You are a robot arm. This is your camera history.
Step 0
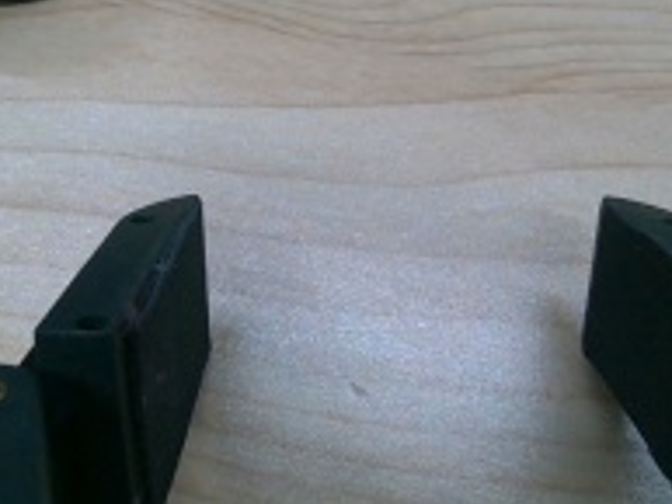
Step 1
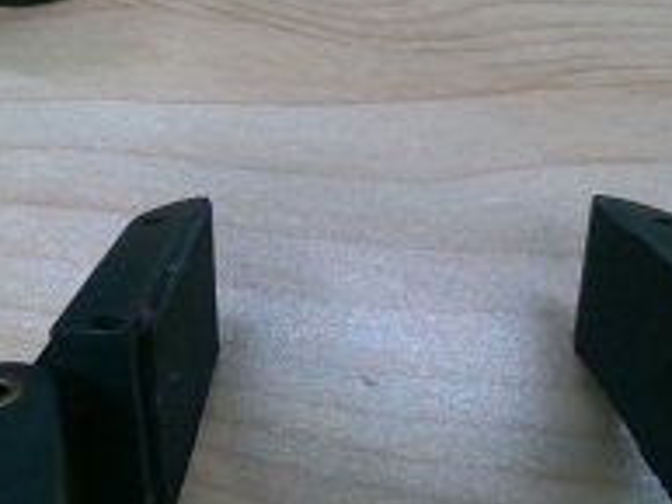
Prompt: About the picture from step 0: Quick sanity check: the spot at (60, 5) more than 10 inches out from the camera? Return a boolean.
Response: false

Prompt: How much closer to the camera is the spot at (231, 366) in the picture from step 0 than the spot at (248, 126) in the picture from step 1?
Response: 0.8 inches

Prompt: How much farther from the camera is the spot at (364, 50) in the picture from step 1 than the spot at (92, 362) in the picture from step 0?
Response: 2.8 inches

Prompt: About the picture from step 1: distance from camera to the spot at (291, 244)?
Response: 4.6 inches

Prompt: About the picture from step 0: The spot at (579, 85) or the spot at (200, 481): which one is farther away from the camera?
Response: the spot at (579, 85)

